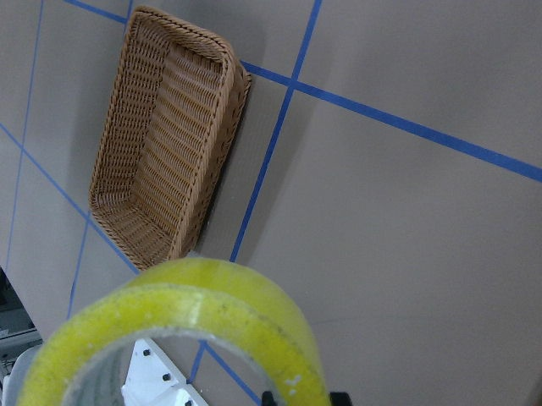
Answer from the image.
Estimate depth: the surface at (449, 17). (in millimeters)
Approximately 352 millimeters.
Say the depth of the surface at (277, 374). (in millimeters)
114 millimeters or so.
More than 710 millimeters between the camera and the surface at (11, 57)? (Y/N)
Y.
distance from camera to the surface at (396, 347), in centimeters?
Maybe 39.2 centimeters.
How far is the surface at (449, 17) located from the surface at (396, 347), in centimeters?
I'd say 31.7 centimeters.
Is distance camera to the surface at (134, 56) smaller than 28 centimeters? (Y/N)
N.
